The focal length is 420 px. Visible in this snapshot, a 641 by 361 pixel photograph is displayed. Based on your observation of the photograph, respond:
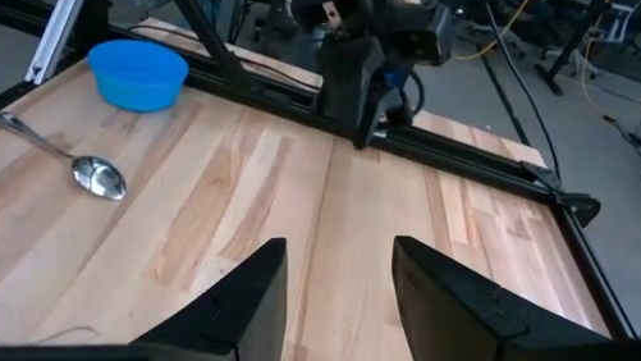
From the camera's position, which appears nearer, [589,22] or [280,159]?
[280,159]

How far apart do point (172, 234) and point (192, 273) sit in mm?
48

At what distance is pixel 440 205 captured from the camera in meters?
0.56

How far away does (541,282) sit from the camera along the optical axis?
502mm

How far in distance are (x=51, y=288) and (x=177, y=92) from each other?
11.82 inches

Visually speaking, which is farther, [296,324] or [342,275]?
[342,275]

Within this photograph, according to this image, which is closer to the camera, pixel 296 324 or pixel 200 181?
pixel 296 324

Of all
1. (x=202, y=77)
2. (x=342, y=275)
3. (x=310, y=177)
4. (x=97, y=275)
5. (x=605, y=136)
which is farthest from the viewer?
(x=605, y=136)

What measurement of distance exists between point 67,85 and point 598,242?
2607mm

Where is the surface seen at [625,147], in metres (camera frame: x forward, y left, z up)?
(3.561, -2.574, 0.275)

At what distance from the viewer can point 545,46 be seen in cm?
456.4

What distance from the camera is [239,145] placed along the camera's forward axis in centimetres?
53.3

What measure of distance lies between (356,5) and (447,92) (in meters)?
3.16

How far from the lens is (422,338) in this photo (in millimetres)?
86

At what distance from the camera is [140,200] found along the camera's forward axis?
413mm

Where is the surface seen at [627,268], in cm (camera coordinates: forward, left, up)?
(219.8, -161.3, -46.1)

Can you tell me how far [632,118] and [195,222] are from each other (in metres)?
4.89

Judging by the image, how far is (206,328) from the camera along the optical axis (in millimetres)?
61

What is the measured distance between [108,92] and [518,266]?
546 mm

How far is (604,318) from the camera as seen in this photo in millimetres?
483

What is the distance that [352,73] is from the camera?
1.175 feet

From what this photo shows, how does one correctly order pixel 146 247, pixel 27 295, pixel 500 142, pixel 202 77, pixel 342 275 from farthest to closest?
pixel 500 142, pixel 202 77, pixel 342 275, pixel 146 247, pixel 27 295

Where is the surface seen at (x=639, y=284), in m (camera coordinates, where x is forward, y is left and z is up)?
(2.108, -1.607, -0.527)
